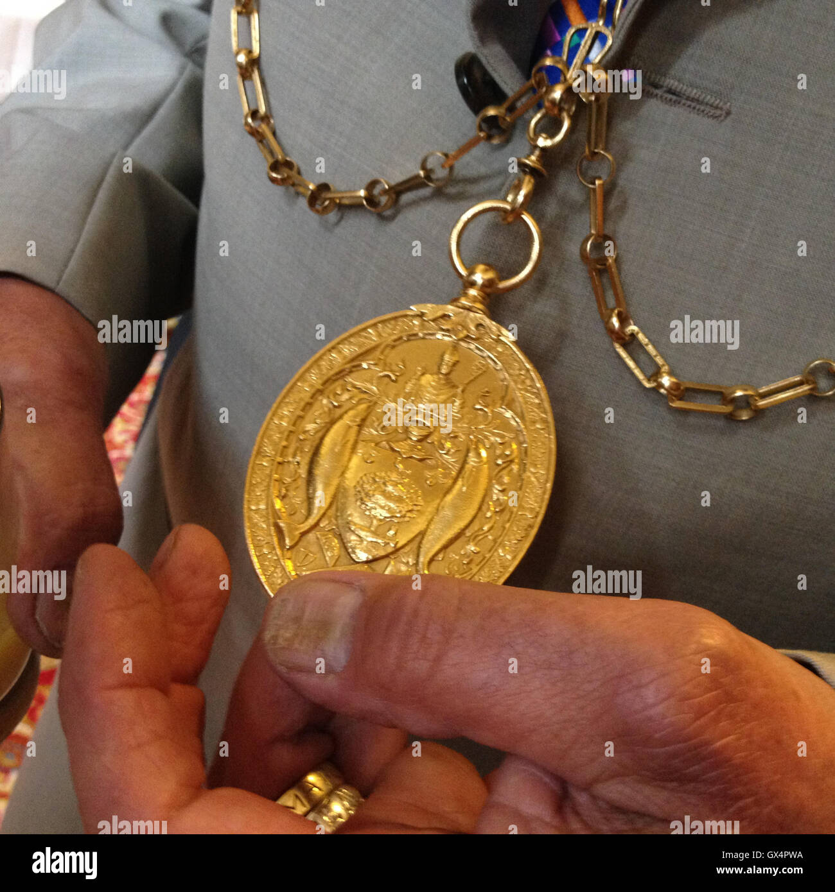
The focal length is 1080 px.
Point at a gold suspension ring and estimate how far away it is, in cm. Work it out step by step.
Location: (505, 212)
Opposite edges: (458, 221), (537, 264)
Apparent size = sqrt((537 - 458)^2 + (264 - 221)^2) = 90 px
Physical size: about 1.6 cm
Distance from the camera = focal length * physical size / apparent size = 1080 * 1.6 / 90 = 19.2 cm
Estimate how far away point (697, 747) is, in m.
0.149
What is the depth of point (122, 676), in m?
0.162
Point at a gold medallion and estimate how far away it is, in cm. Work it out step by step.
Location: (407, 448)
Opposite edges: (260, 574), (536, 260)
Apparent size = sqrt((536 - 260)^2 + (574 - 260)^2) = 418 px
Physical size: about 7.5 cm
Distance from the camera = focal length * physical size / apparent size = 1080 * 7.5 / 418 = 19.4 cm
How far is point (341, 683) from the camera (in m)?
0.162
